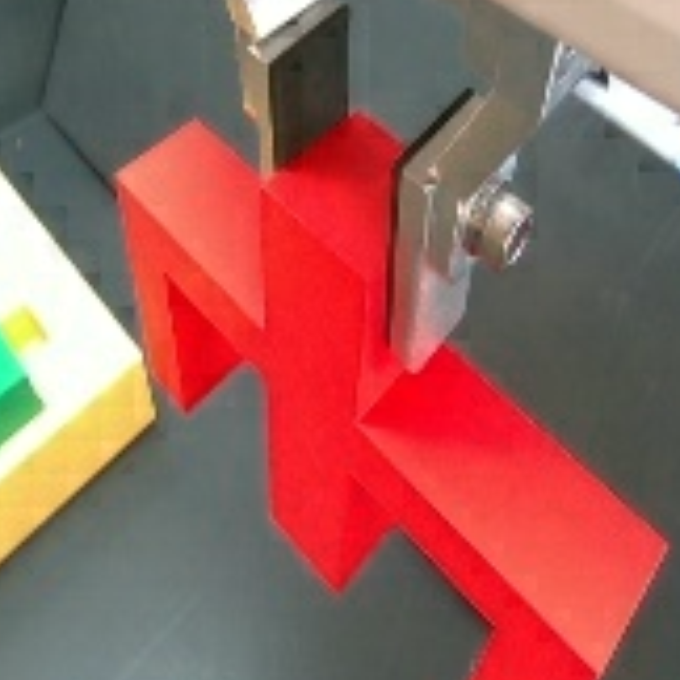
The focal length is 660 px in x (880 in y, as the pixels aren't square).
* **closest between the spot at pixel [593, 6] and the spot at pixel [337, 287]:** the spot at pixel [593, 6]
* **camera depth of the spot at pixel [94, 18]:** 0.563 metres
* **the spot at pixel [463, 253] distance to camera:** 0.120 metres
